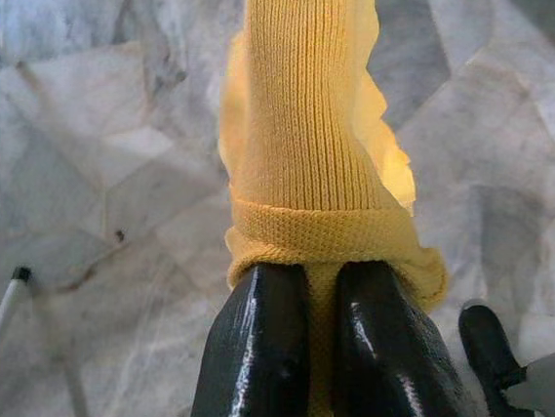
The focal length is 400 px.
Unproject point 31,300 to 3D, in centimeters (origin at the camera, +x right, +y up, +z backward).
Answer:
(-44.9, -16.8, -72.1)

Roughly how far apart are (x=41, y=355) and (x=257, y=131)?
2.568ft

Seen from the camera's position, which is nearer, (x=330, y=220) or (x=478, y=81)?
(x=330, y=220)

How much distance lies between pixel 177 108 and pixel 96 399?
554 millimetres

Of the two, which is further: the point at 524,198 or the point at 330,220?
the point at 524,198

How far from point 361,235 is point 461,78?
83.2cm

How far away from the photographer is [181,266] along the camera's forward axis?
72.0 cm

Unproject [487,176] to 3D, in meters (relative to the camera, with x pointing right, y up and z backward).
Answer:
(0.390, 0.060, -0.725)

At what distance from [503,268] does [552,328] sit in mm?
124

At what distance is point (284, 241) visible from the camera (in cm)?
7.4

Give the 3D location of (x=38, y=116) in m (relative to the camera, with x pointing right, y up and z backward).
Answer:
(-0.493, 0.189, -0.822)

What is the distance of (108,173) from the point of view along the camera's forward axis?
30.55 inches

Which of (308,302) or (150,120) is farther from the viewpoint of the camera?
(150,120)

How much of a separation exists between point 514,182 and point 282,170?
776 mm

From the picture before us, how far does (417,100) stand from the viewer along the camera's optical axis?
2.520 ft

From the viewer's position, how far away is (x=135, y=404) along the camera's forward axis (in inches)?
26.26

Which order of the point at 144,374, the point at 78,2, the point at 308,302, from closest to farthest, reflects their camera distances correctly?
the point at 308,302, the point at 144,374, the point at 78,2

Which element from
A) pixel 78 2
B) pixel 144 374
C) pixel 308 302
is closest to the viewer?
pixel 308 302

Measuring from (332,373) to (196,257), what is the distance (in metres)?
0.675

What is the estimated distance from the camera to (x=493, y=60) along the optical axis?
789mm

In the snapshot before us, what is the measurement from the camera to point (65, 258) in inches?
29.01

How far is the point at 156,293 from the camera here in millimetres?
711

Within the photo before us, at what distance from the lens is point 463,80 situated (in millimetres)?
776
